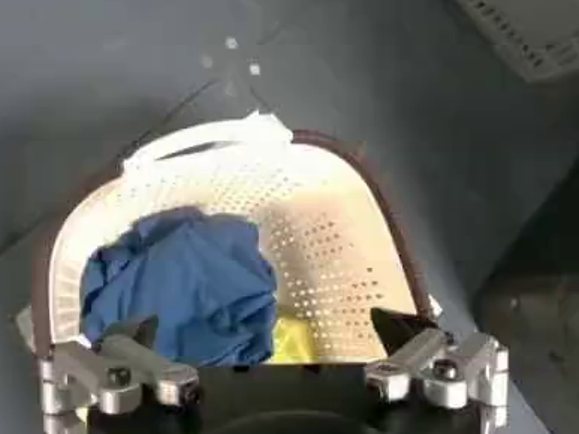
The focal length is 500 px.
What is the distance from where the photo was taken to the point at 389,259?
17.28 inches

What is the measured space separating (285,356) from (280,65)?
400 millimetres

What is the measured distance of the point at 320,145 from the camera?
43.2 centimetres

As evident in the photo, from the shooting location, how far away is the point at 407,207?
726 mm

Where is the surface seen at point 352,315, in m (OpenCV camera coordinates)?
(0.063, 0.100, 0.514)

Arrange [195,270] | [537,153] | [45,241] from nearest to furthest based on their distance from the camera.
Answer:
[45,241]
[195,270]
[537,153]

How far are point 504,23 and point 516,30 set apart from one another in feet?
0.071

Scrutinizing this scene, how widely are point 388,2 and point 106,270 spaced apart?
0.607 metres

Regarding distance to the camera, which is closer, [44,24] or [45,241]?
[45,241]

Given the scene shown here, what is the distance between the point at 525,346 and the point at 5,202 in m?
0.658

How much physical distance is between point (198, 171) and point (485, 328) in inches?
19.21

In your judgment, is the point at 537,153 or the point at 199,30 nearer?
the point at 199,30

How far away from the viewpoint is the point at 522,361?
2.240 ft

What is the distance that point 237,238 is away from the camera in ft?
1.724

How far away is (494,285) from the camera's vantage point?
0.712 m

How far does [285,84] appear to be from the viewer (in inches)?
27.33

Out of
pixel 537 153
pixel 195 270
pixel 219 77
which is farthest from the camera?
pixel 537 153

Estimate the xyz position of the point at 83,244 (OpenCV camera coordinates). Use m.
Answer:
(-0.189, 0.025, 0.438)

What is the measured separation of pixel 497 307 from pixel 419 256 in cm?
11.8

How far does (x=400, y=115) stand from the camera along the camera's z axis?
0.757m

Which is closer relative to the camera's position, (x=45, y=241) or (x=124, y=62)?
(x=45, y=241)

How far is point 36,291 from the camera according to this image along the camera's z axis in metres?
0.316

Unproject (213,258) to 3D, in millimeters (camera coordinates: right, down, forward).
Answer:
(-77, 41, 493)
